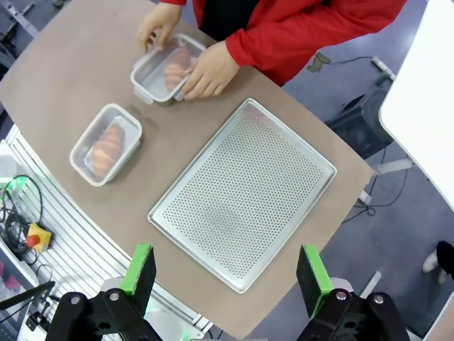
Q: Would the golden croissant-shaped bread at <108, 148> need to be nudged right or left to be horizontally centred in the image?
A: right
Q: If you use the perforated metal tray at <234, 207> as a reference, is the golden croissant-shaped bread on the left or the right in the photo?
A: left
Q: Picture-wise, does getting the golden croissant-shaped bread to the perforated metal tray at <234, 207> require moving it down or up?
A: down
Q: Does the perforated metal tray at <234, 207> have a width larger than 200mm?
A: yes
